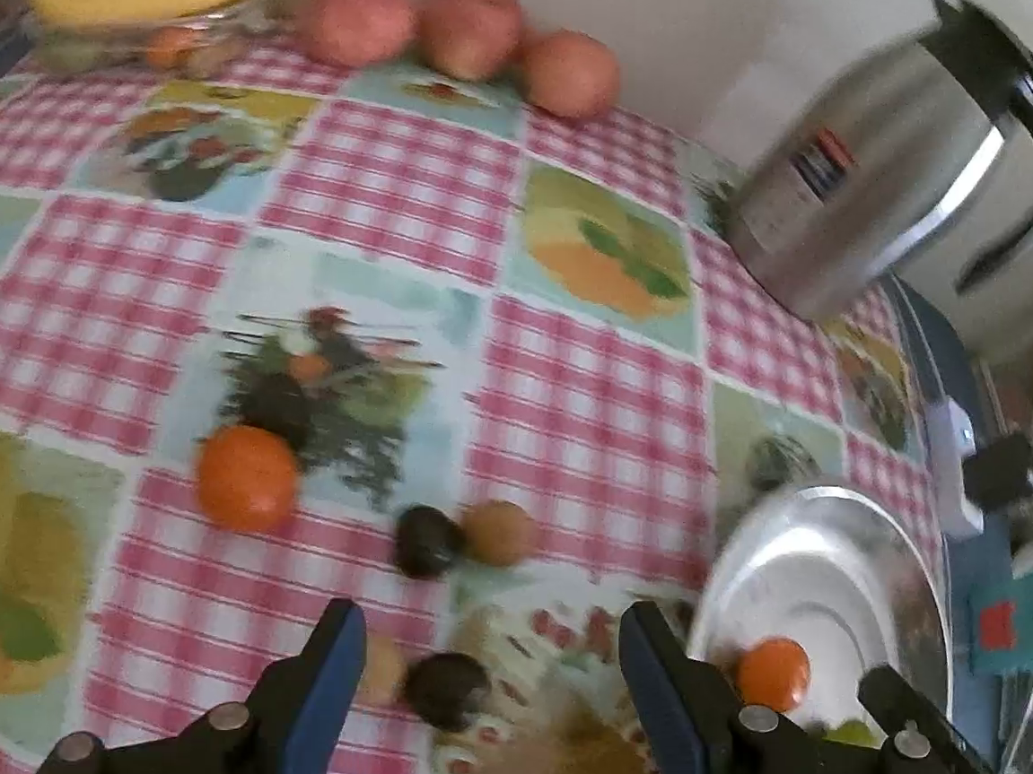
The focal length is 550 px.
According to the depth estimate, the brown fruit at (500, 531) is 7.6 inches from the camera.
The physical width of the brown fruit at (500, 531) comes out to 1.0 inches.
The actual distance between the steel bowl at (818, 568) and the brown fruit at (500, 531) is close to 7.6 inches.
